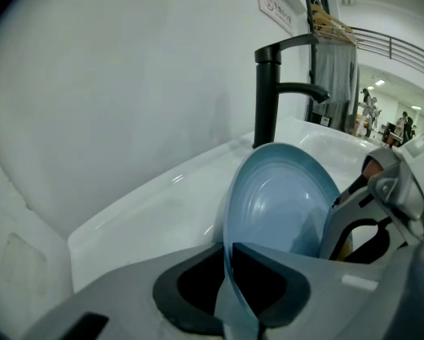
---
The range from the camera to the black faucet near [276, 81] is 0.162 metres.
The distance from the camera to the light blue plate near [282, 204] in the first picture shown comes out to 0.142 metres.
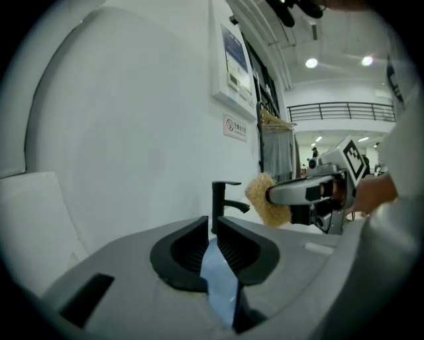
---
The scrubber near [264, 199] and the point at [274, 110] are 3.483 metres apart.
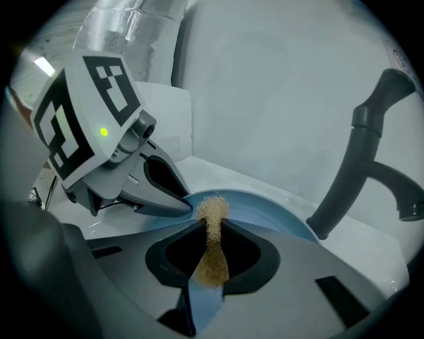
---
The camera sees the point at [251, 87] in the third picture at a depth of 0.191 metres.
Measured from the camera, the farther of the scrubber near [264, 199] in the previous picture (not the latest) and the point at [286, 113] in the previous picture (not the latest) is the point at [286, 113] in the previous picture (not the latest).
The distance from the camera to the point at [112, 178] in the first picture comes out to 0.166 metres.
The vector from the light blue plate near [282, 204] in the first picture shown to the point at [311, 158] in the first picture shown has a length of 0.094 metres.
